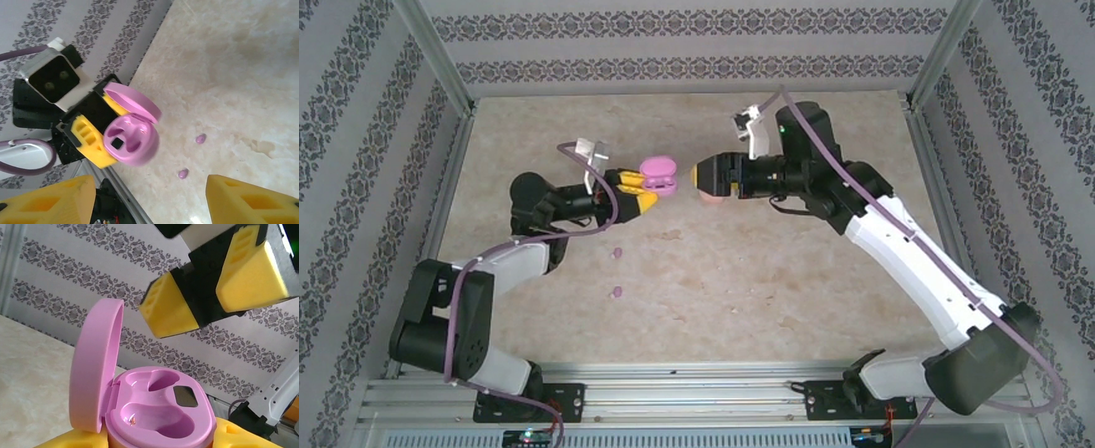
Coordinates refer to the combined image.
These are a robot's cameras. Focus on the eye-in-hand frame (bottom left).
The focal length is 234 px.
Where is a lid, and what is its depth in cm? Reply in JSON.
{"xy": [93, 364], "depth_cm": 6.4}
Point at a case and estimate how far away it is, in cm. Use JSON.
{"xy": [162, 411], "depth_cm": 8.8}
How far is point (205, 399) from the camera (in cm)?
9.3
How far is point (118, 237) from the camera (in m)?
0.692
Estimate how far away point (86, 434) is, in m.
0.075
